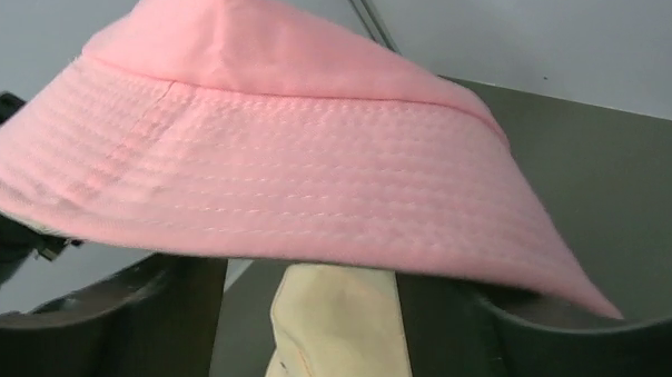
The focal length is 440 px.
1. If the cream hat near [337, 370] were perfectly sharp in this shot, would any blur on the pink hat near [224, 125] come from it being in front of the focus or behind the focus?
in front of the focus
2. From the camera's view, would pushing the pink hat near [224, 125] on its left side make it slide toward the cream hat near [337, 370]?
yes
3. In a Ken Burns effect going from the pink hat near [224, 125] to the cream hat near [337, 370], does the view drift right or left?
right
